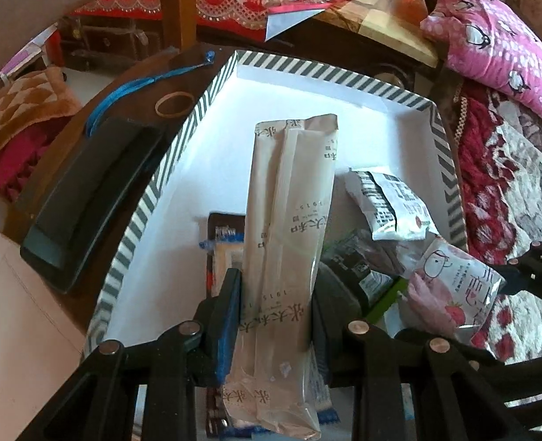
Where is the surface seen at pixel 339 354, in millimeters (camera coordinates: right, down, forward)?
(20, 41, 73)

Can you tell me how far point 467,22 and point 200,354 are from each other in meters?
0.587

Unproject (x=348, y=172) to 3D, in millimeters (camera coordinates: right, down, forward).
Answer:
(62, -38, 208)

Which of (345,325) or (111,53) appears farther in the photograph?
(111,53)

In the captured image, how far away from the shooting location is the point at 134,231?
15.2cm

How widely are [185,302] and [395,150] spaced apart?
0.755ft

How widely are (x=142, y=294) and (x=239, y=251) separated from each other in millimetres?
75

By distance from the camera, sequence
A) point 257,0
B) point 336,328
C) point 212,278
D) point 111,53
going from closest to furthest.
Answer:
point 336,328
point 212,278
point 257,0
point 111,53

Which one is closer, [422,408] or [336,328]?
[422,408]

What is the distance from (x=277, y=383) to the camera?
10.0cm

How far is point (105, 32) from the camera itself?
2.131ft

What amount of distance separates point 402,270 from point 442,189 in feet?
0.367

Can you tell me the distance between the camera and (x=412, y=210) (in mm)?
178

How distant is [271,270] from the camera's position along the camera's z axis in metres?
0.109

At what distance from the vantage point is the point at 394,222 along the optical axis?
16.7 centimetres

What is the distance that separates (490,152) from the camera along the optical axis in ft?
0.987

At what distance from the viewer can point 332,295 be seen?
0.325 ft
